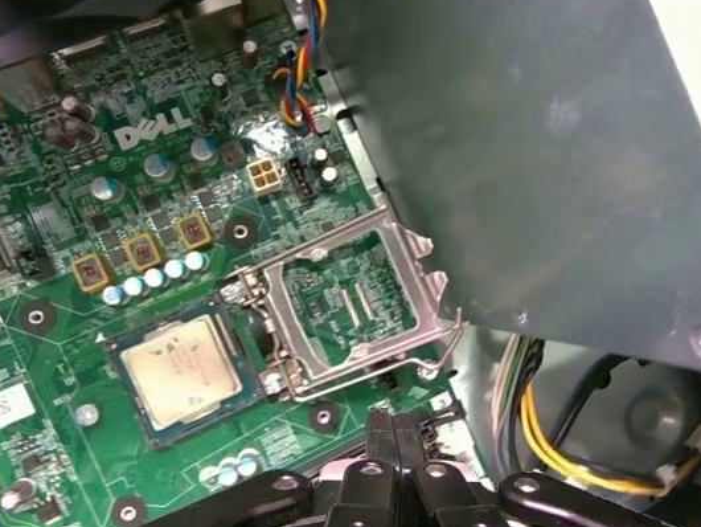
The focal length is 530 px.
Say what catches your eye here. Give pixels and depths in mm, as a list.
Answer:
- motherboard (46, 366): 183 mm

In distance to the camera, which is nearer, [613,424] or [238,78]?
[238,78]

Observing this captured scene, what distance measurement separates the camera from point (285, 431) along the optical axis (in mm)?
194

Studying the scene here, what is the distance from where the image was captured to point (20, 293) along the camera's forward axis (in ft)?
0.599

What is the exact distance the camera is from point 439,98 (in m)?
0.131

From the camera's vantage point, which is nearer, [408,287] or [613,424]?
[408,287]

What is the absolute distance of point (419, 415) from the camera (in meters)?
0.199

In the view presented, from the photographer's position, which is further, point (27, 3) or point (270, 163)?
point (270, 163)

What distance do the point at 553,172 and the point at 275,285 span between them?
0.118m

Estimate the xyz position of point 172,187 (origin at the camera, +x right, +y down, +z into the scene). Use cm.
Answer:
(-6.4, -2.7, 19.2)

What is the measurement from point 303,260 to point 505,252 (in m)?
0.087

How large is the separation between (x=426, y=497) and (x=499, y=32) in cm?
9.0

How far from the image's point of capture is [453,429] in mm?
188

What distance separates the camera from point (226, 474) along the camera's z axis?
0.609ft

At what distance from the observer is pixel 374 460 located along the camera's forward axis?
0.394 ft

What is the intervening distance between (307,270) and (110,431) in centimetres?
8.9

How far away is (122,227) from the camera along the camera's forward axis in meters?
0.189

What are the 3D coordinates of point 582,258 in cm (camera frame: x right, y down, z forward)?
(4.5, -0.1, 10.0)
